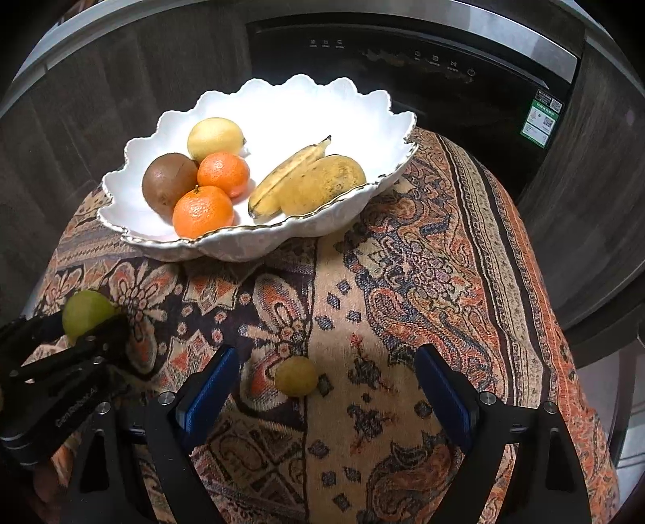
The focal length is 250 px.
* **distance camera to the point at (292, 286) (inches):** 6.4
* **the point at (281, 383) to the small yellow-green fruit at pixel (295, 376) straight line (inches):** 0.4
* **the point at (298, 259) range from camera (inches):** 6.9
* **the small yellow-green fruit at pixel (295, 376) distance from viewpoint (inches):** 4.7
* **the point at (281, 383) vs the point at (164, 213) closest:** point at (281, 383)
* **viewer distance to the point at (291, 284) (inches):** 6.4
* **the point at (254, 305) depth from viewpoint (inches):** 6.1
